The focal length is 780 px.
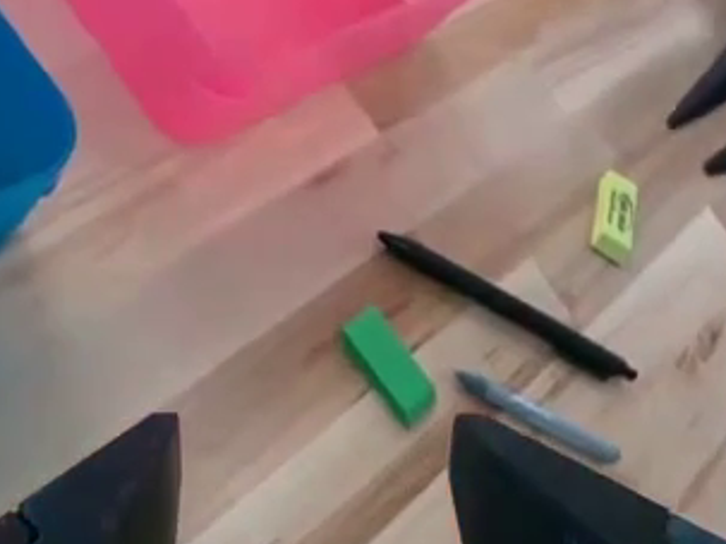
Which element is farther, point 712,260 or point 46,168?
point 712,260

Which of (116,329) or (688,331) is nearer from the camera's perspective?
(116,329)

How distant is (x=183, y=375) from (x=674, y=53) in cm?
39.3

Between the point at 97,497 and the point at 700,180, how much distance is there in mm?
471

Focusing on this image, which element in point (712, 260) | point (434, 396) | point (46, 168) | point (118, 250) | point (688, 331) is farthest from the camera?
point (712, 260)

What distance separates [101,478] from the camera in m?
0.079

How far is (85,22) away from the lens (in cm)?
31.3

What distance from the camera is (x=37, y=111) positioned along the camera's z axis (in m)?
0.229

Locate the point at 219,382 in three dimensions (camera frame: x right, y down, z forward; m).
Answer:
(-0.054, 0.041, 0.286)

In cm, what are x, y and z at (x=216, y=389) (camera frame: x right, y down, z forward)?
(-5.5, 4.4, 28.4)

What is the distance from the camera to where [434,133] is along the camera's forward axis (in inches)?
15.41

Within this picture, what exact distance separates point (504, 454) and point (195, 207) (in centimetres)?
23.7

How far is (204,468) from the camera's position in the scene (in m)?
0.271

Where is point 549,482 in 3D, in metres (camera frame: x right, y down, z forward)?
(0.020, 0.023, 0.085)

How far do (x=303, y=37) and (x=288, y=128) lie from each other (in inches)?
2.05

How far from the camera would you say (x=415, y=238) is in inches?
14.19

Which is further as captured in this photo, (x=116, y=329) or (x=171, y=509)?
(x=116, y=329)

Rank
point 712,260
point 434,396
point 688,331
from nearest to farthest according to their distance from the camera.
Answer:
point 434,396 < point 688,331 < point 712,260

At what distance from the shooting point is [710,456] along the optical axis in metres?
0.402

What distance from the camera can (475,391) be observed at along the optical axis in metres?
0.342

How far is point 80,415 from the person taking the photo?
256 millimetres

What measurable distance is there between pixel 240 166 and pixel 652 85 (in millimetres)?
288

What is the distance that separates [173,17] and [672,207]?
1.019 feet
